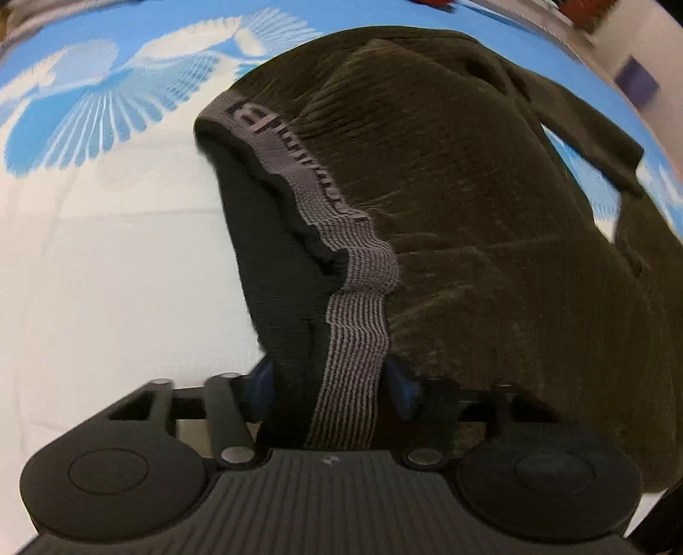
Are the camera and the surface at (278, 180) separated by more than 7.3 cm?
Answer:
Yes
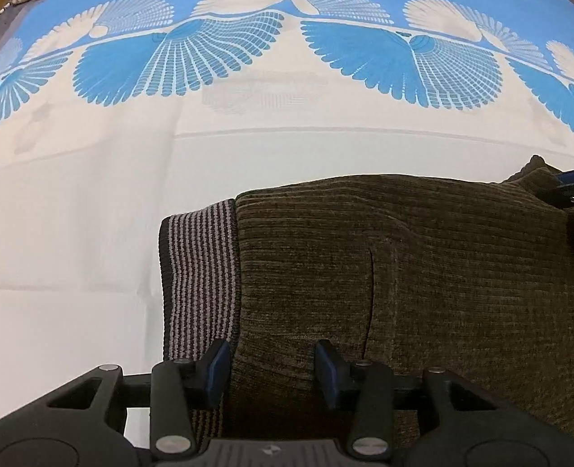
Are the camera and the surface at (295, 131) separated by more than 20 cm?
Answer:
Yes
